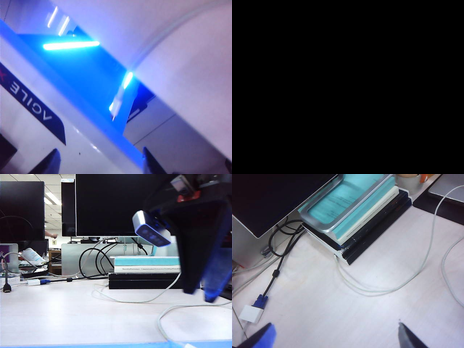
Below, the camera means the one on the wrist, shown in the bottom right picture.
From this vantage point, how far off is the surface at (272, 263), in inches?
22.0
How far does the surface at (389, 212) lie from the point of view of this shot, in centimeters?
50.2
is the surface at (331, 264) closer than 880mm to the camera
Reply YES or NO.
YES
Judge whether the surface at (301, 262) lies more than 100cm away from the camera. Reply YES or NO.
NO
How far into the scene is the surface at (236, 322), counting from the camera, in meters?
0.470
